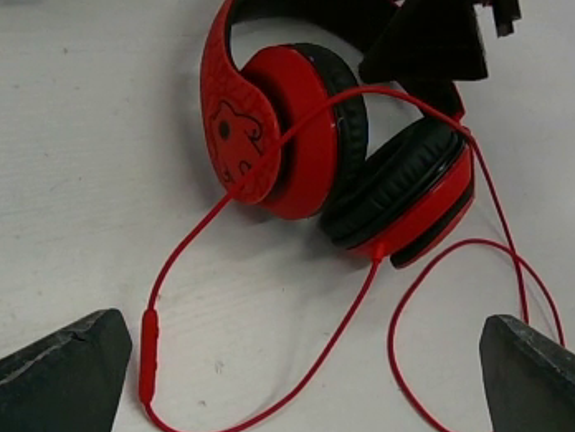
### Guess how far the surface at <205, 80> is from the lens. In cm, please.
33.7

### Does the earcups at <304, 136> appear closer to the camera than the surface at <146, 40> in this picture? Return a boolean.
True

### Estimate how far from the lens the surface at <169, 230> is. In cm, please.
33.7

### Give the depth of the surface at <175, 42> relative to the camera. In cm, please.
38.3

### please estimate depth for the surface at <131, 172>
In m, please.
0.339

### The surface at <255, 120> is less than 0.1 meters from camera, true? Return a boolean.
False

